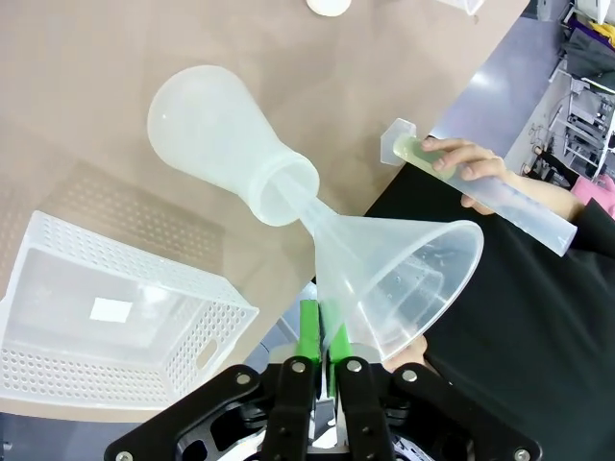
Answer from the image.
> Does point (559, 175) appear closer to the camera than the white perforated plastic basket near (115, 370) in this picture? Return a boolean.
False
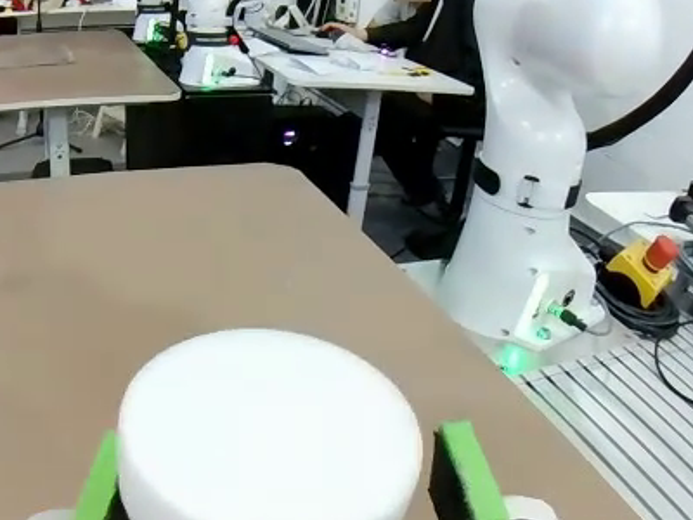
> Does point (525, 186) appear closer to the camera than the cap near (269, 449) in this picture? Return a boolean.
False
